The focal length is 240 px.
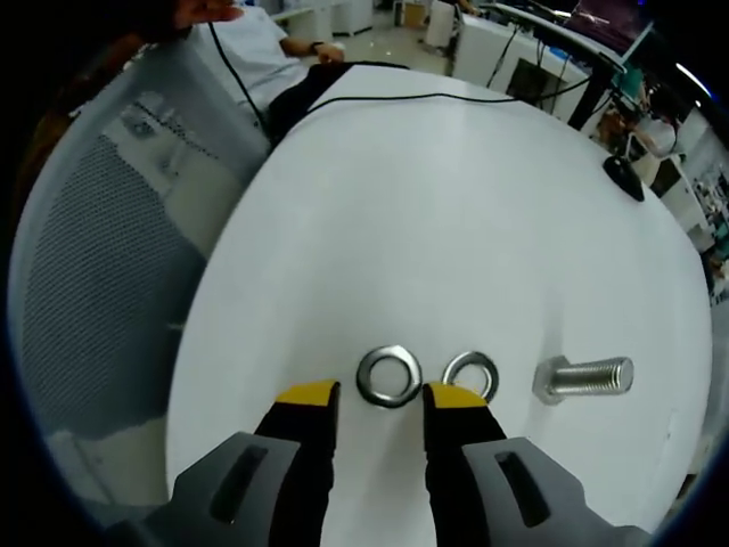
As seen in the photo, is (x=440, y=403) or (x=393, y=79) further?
(x=393, y=79)

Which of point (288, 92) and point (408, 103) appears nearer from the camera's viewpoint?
point (408, 103)

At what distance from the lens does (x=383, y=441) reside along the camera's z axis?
0.361 feet

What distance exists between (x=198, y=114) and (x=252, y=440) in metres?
0.230

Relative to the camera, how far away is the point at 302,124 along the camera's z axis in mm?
206

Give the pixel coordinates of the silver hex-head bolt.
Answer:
(583, 376)

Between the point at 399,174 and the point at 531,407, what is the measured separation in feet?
0.625

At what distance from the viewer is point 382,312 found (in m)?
0.137

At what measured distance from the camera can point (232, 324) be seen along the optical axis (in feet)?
0.438

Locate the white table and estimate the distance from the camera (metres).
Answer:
(456,172), 0.177 metres

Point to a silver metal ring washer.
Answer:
(388,374)

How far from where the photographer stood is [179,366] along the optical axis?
0.122m

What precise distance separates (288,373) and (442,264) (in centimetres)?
11.3

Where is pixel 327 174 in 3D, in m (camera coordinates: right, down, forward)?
(-0.035, -0.081, 0.176)

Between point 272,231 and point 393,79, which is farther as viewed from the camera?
point 393,79

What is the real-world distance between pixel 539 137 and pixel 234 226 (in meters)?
0.348

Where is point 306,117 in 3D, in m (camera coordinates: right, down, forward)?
(-0.070, -0.172, 0.211)

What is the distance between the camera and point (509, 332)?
5.15 inches

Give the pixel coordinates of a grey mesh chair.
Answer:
(101,263)

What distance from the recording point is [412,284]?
0.143m

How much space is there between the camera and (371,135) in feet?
0.639
